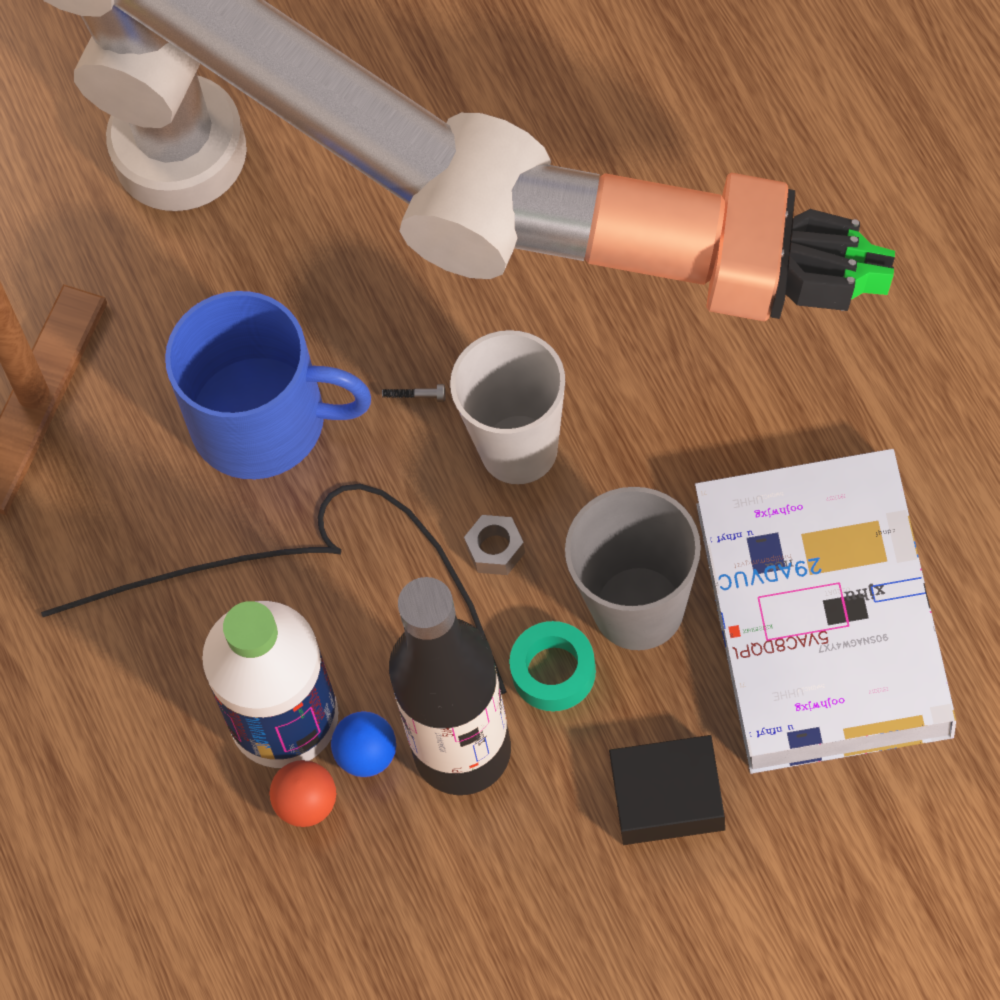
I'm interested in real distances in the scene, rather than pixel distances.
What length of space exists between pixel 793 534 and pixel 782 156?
0.285m

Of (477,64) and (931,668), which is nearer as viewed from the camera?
(931,668)

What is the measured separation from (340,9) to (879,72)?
36.5cm

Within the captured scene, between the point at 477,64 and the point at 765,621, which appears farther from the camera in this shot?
the point at 477,64

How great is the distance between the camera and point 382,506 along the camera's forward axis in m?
2.100

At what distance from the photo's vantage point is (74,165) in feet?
7.286

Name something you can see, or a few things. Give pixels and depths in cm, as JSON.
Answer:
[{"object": "ball", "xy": [363, 744], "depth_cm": 199.5}]

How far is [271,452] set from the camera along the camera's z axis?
6.842 feet

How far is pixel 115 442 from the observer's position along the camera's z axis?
6.999 ft

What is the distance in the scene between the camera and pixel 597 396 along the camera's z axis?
2.121 meters

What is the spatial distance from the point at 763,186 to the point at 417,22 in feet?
1.172

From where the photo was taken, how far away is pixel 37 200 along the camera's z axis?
7.256 ft

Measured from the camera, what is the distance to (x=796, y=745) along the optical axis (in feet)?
6.501

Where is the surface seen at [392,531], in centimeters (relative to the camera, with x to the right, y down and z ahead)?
(-6.7, 2.0, 209.3)

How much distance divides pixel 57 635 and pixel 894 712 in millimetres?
520

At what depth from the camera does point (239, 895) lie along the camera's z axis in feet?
6.568

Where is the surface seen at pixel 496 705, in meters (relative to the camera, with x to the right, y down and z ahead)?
(-0.002, 0.119, 1.936)
